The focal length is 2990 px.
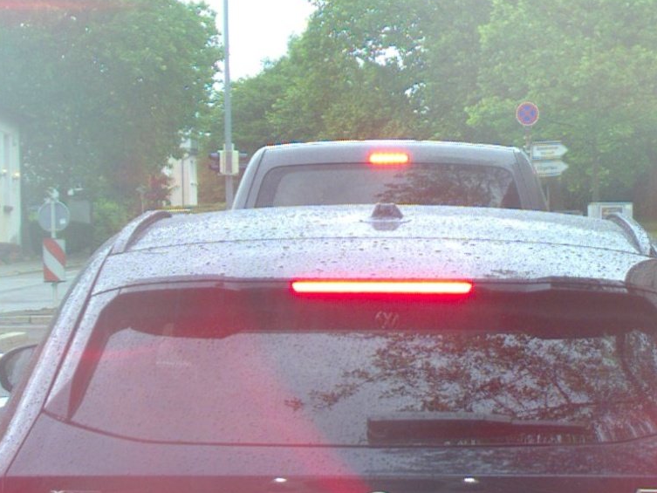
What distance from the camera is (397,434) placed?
5321 mm

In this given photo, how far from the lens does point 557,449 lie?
5.30 metres

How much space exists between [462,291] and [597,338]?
257 mm

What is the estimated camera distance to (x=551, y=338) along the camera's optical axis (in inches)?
208

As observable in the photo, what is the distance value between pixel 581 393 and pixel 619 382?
0.12 metres

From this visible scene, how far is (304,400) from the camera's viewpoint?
17.5ft

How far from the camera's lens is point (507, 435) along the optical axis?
5.29m

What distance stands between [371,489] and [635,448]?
479mm

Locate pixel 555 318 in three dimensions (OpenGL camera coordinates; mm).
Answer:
(404, -127, -5327)

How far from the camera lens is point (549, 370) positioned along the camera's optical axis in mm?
5284

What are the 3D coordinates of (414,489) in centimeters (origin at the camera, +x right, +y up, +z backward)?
(15, -43, -532)

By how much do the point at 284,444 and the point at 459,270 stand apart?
443 mm

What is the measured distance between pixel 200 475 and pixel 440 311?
572mm

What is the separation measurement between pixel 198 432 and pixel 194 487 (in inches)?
3.9

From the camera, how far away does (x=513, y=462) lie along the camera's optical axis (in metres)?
5.28

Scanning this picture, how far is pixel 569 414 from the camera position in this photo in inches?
207

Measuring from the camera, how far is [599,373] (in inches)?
211

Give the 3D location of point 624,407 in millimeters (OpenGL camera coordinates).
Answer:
(523, -283, -5280)
